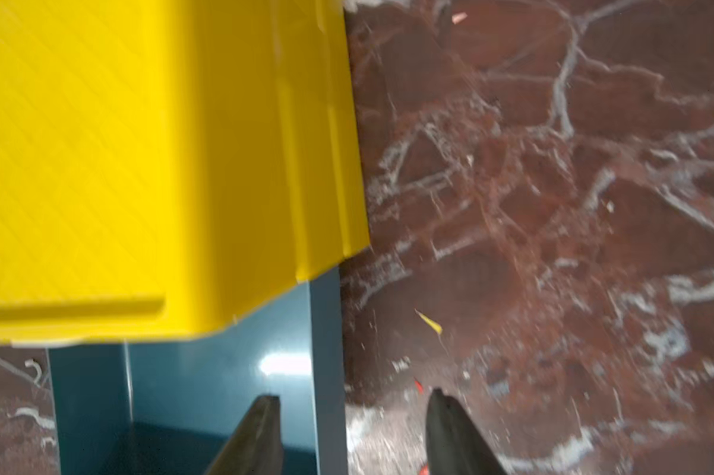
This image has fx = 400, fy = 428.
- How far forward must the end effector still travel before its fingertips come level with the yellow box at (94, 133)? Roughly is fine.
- Looks like 7cm.
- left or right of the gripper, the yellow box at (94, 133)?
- That's left.
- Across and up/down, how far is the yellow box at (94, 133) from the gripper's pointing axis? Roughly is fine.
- Move the gripper 9cm left and 4cm up.
